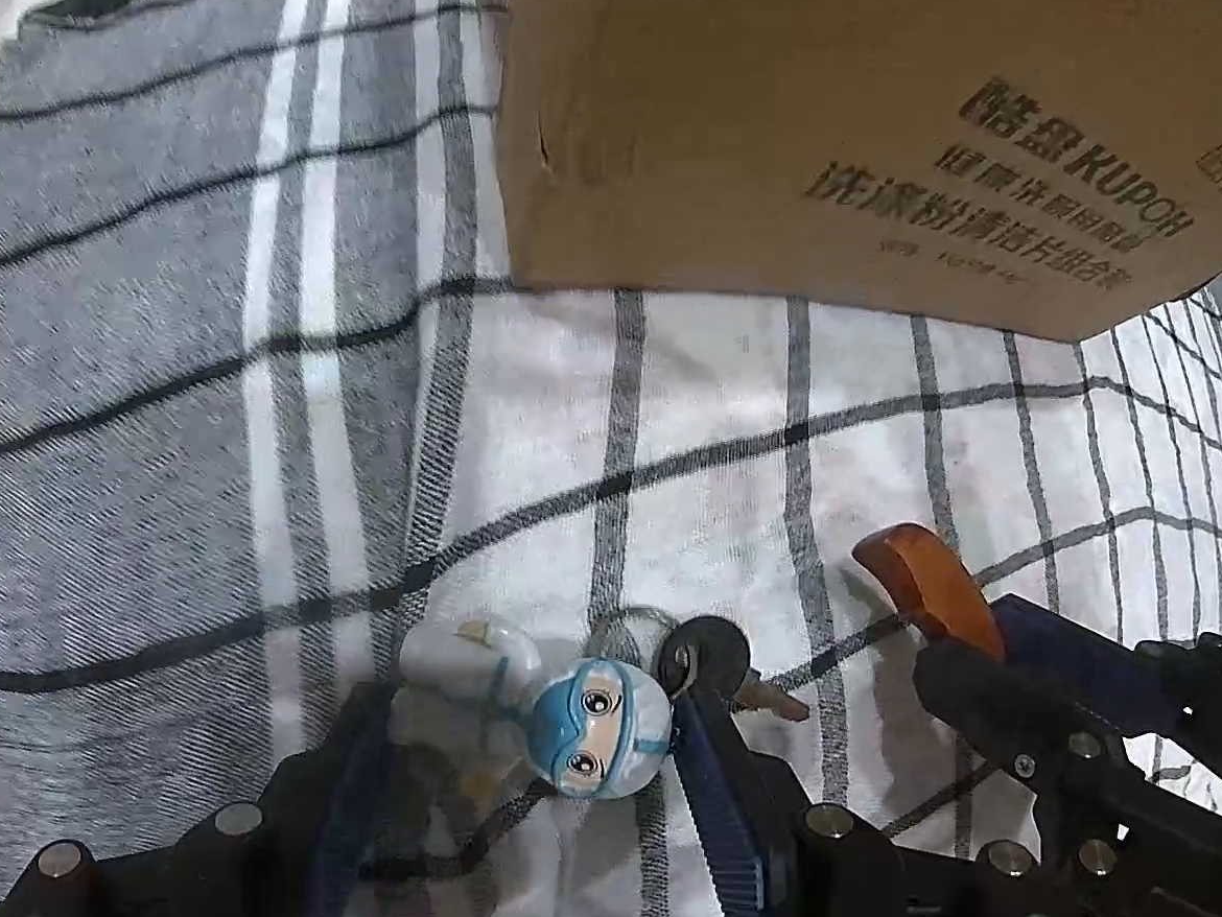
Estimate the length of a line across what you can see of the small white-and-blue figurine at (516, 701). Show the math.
Actual span ≈ 5.1 cm
Endpoints: (400, 661), (665, 753)
Apparent span = √((665 − 400)² + (753 − 661)²) = 281 px
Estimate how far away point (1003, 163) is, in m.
0.086
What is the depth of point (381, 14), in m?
0.155
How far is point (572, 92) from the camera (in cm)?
8.1
